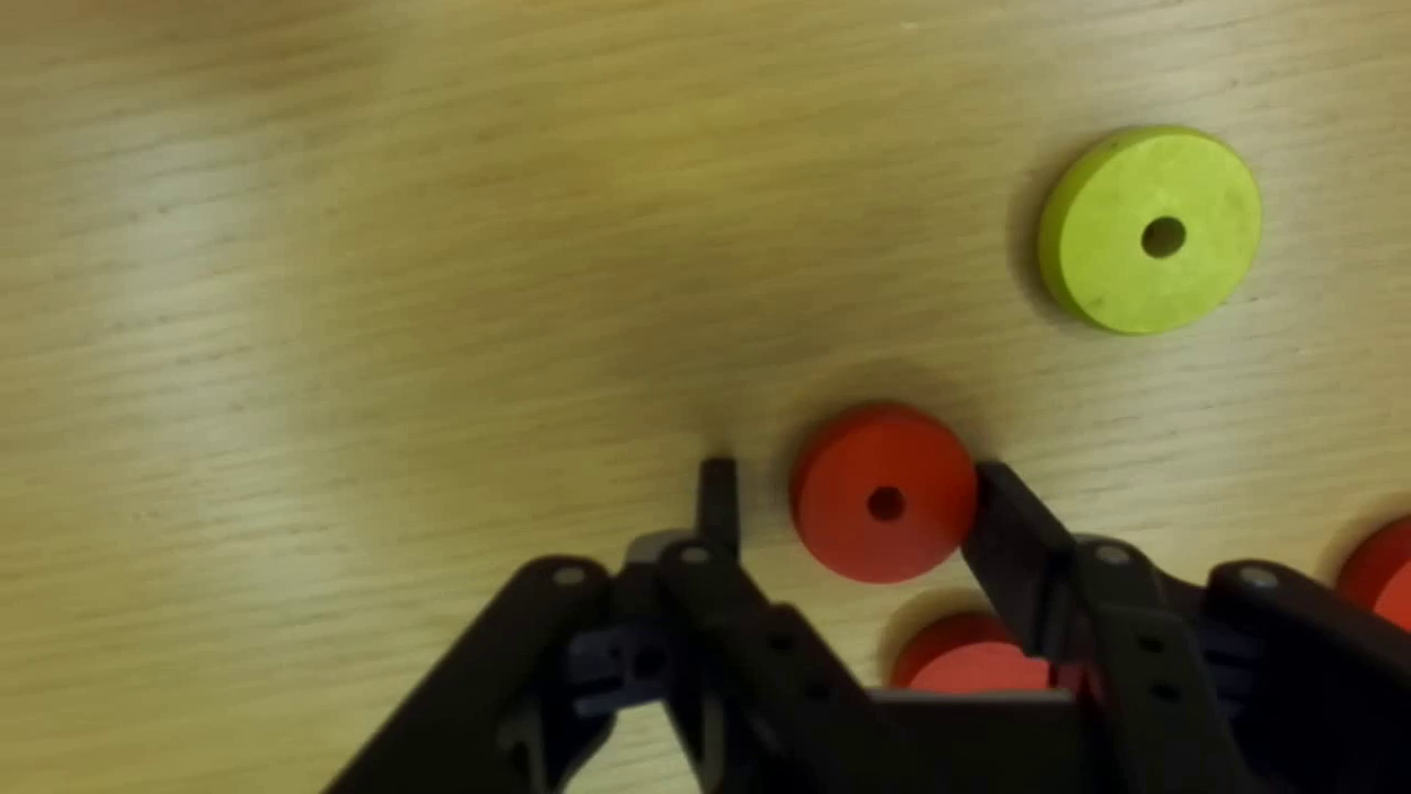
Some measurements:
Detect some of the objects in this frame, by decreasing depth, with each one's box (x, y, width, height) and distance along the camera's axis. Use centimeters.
red round disc: [891, 613, 160, 81], 17.2 cm
red round disc: [791, 404, 187, 179], 15.7 cm
yellow-green round disc: [1038, 127, 223, 207], 14.7 cm

